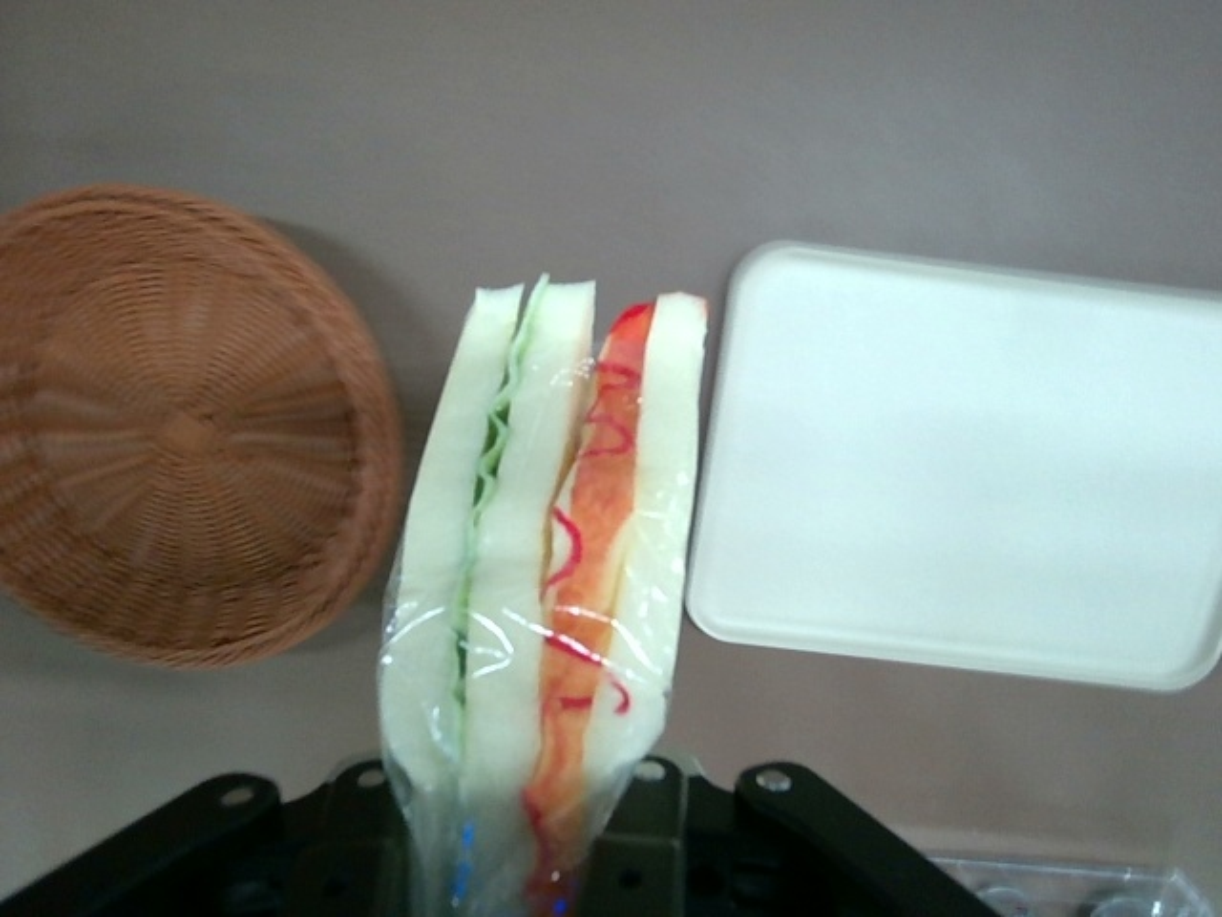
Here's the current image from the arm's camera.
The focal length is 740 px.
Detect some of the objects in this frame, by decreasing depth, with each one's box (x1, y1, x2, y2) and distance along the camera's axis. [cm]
white tray: [687, 243, 1222, 690], 49.1 cm
brown wicker basket: [0, 185, 403, 669], 48.0 cm

